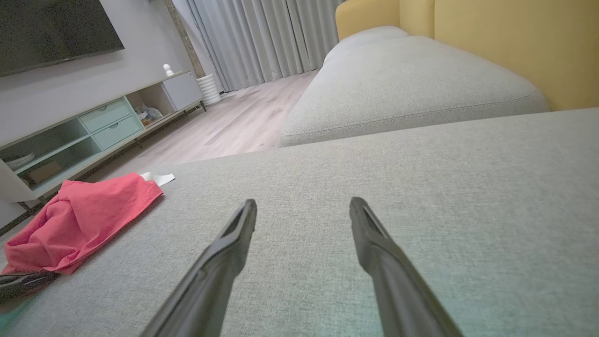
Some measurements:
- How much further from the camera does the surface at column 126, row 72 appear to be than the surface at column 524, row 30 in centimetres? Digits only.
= 180.4
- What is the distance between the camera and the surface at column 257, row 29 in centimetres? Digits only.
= 318.5
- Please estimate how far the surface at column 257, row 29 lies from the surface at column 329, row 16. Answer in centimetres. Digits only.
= 100.0
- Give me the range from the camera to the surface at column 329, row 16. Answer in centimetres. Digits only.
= 293.5
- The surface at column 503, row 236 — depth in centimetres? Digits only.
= 13.8
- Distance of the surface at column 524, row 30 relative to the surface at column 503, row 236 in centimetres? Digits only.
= 61.8
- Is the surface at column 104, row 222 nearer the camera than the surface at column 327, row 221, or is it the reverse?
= surface at column 327, row 221
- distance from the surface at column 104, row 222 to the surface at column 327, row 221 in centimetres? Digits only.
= 26.5
